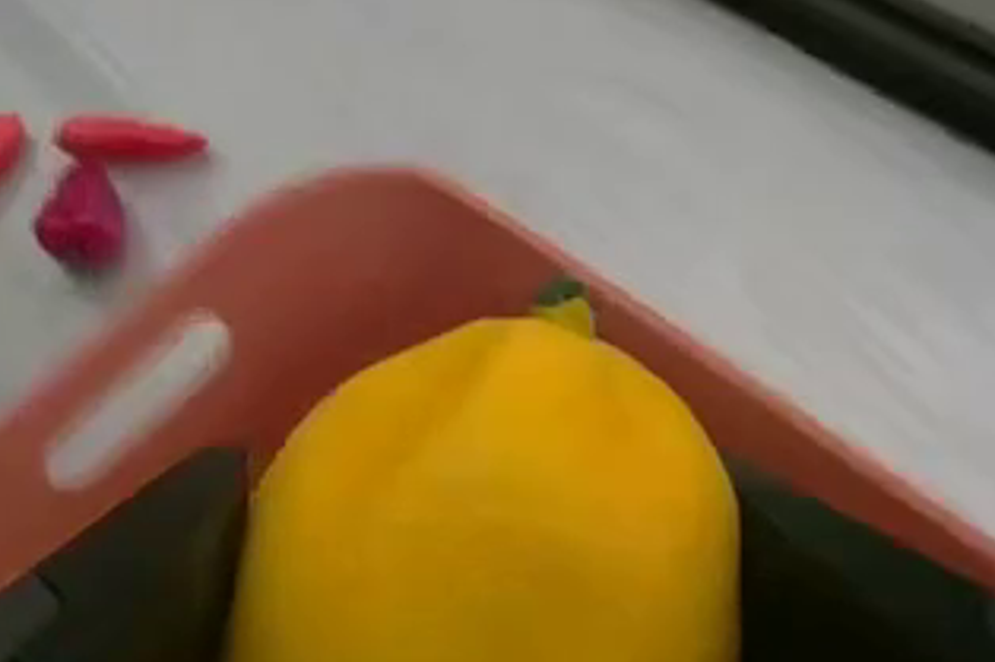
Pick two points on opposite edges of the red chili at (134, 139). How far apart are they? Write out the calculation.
Real size: about 5.0 cm
Endpoints: (55, 139), (204, 139)
Size in pixels = 204 - 55 = 149 px
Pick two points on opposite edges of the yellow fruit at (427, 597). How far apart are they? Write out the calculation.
Real size: about 4.2 cm
Endpoints: (239, 597), (736, 597)
Size in pixels = 736 - 239 = 497 px
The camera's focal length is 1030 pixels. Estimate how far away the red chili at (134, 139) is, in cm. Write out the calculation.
Depth = focal length * real size / size in pixels = 1030 * 5.0 / 149 = 34.6 cm
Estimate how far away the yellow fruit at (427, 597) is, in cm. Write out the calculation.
Depth = focal length * real size / size in pixels = 1030 * 4.2 / 497 = 8.7 cm
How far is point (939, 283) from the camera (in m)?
0.26
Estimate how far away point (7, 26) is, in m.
0.41
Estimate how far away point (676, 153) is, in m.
0.30
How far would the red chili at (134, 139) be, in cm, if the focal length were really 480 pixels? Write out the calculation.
Depth = focal length * real size / size in pixels = 480 * 5.0 / 149 = 16.1 cm
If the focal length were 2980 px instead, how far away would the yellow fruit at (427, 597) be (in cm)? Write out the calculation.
Depth = focal length * real size / size in pixels = 2980 * 4.2 / 497 = 25.2 cm
